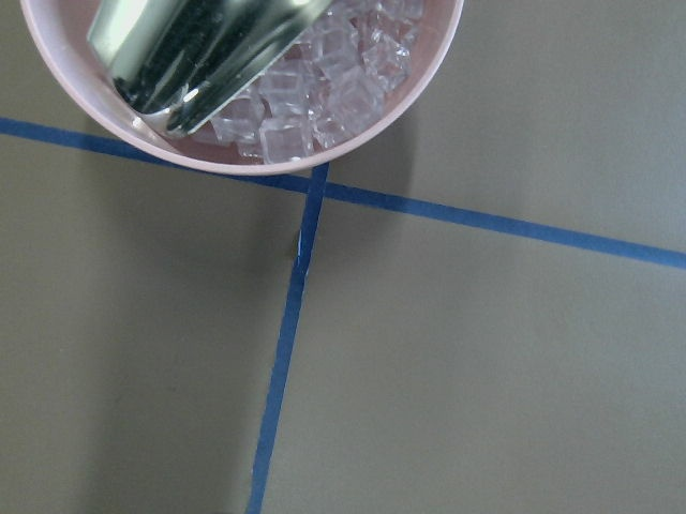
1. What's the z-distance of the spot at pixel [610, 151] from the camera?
32.3 cm
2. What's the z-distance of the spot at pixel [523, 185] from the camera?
31.9 cm
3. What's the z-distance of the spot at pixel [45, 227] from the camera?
30.2 cm
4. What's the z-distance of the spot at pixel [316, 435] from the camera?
30.6 cm
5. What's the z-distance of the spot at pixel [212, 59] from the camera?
24.2 cm
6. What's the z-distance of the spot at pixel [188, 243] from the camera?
30.6 cm
